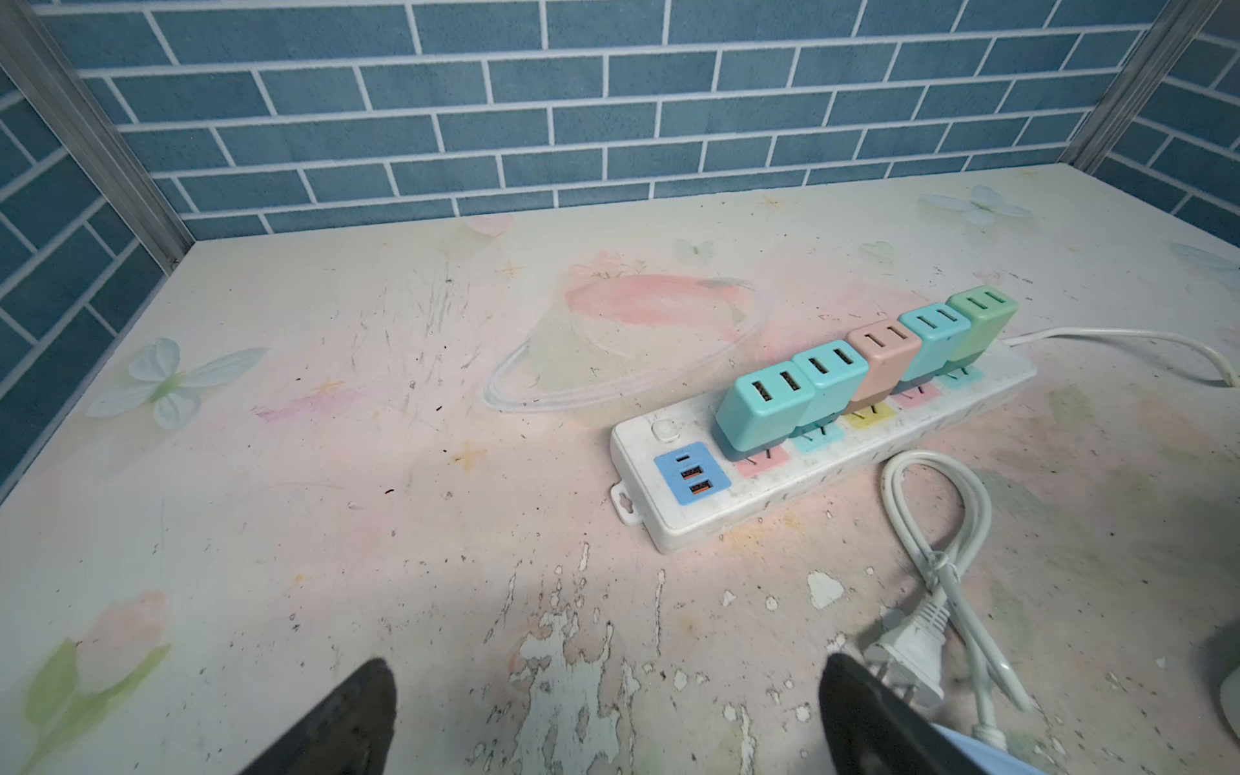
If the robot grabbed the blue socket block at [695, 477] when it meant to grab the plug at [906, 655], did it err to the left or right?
left
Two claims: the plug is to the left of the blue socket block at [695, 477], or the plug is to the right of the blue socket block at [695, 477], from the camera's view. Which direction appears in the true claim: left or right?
right
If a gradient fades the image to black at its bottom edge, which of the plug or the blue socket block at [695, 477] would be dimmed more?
the plug
